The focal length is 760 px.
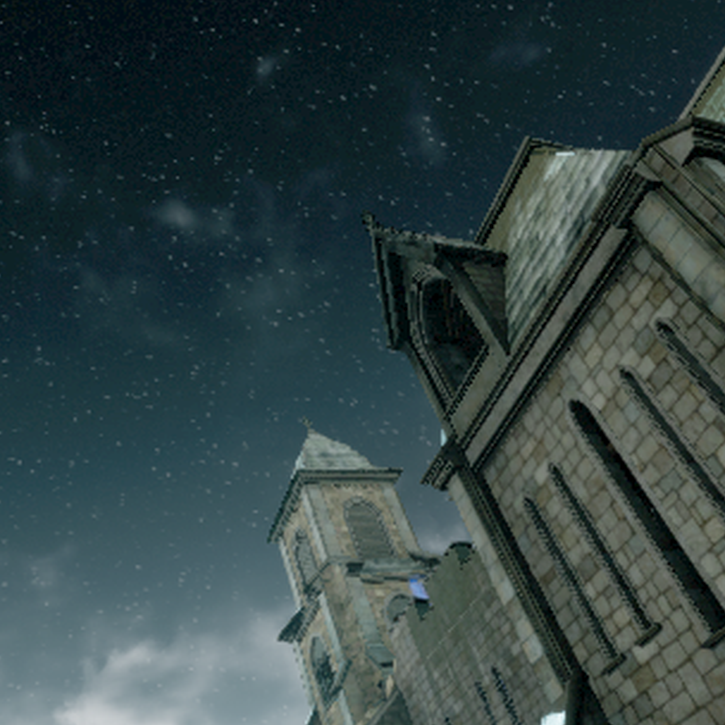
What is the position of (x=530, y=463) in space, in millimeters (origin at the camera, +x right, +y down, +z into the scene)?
(3207, 2014, 14661)

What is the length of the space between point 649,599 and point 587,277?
5.44m

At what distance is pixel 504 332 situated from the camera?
15.8 metres

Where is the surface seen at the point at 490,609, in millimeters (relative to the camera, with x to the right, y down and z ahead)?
(3578, 7006, 20885)

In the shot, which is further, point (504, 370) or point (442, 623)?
point (442, 623)

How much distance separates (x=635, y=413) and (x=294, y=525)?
27.6 m

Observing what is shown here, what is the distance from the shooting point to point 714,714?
34.7 feet

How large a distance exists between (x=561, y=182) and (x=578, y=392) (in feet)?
15.8

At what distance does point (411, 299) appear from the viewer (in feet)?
62.5

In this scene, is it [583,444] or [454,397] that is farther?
[454,397]

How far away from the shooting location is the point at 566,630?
13.4m

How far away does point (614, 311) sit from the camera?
13.1m

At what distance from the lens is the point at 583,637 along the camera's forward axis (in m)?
13.0

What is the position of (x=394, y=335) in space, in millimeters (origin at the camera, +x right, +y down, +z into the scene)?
(753, -558, 18900)

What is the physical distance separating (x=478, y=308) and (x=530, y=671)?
977cm

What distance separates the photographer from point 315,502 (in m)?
36.2

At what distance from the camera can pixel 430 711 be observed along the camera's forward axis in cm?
2315

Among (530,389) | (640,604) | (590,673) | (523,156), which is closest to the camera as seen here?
(640,604)

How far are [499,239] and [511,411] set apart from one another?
5.92m

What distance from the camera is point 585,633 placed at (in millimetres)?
12941

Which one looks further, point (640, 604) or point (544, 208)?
point (544, 208)

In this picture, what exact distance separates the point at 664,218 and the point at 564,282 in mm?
2434

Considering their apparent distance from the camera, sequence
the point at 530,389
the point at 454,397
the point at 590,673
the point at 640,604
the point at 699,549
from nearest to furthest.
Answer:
the point at 699,549 → the point at 640,604 → the point at 590,673 → the point at 530,389 → the point at 454,397
